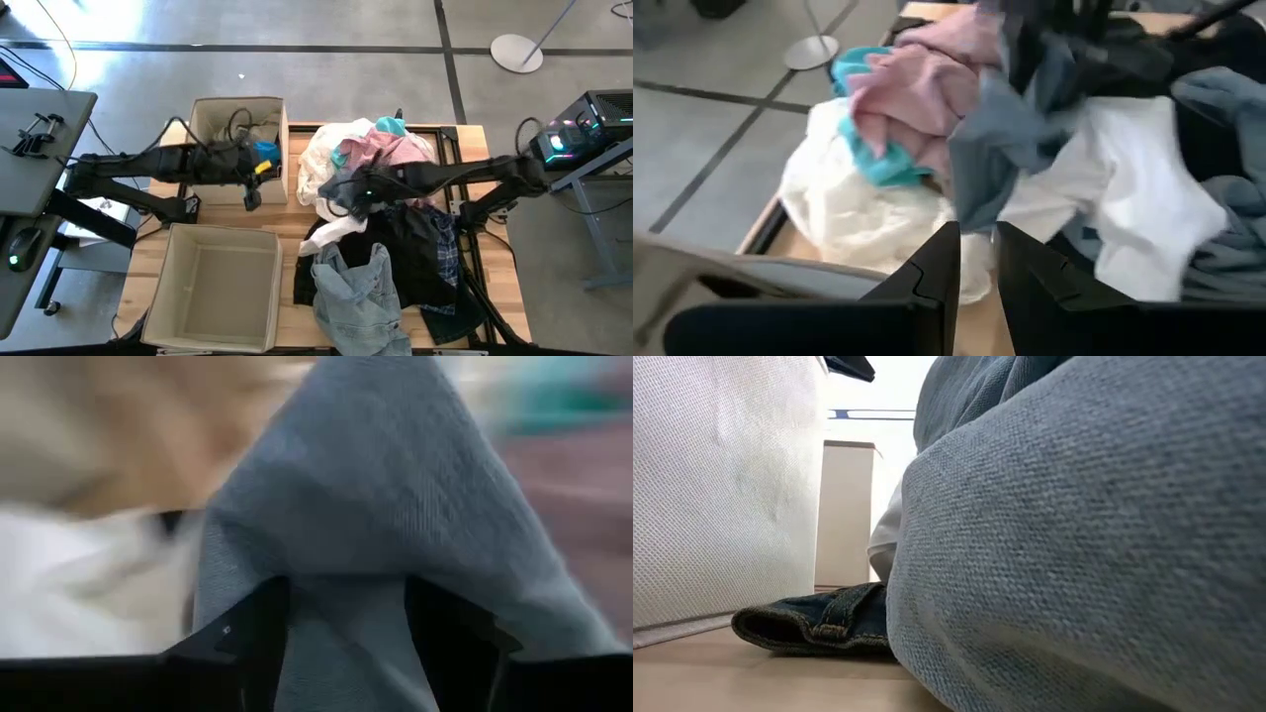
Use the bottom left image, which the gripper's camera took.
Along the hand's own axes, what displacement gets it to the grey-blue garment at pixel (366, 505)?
Right by 2 mm, up by 31 mm, back by 6 mm

